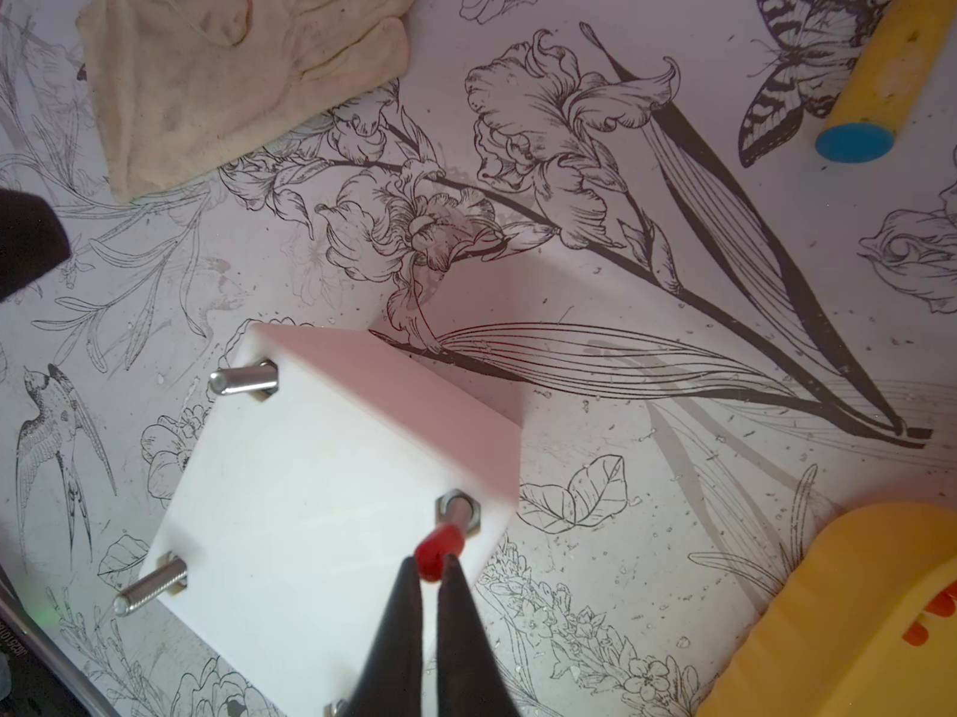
left-right and up-down from the gripper axis to the pale glove at (207, 76) (cm; count left and up as positive): (+14.6, +12.1)
sideways offset of the yellow tray at (881, 636) from fingertips (cm; use signs: + is left): -15.3
TCP approach distance the pale glove at (207, 76) (cm): 25.0
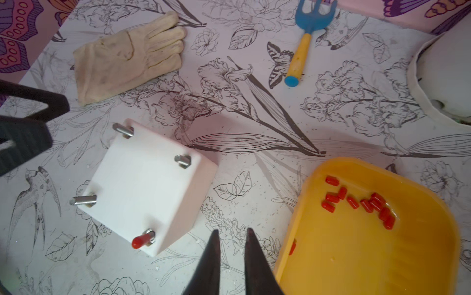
left-right and up-down from the gripper axis to the cream glove at (118, 62) (cm; count left and up as positive): (+24.1, +7.7)
sideways offset of the yellow handle at (296, 66) from fingertips (cm; count left as positive): -11.2
TCP approach distance the yellow handle at (296, 66) (cm): 25.1
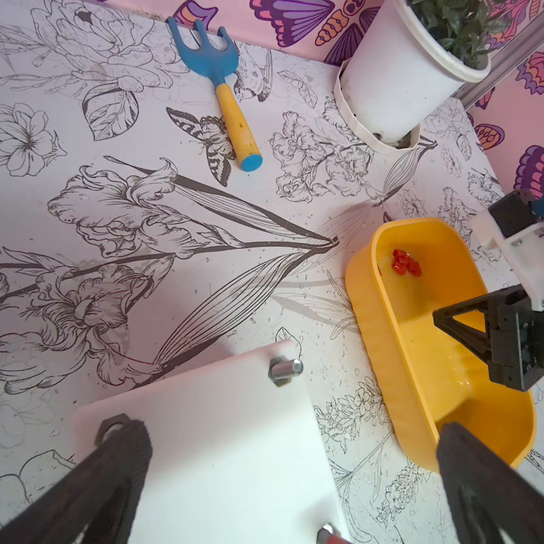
left-right and up-down from the gripper axis to the potted plant at (420, 53) (cm; count left and up as positive): (-14.5, +13.5)
sideways offset of the yellow tray at (433, 378) from fingertips (cm; count left as positive): -16.5
TCP approach distance the yellow tray at (433, 378) (cm): 20.7
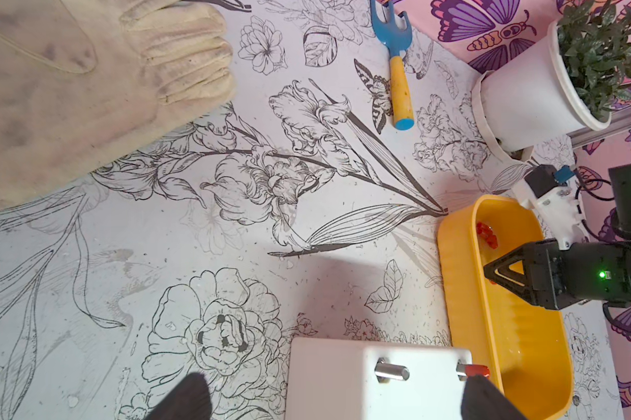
sideways offset of the yellow handle at (403, 120) from fingertips (cm; use signs: + is left): -8.4
TCP approach distance the yellow handle at (403, 120) (cm): 37.4
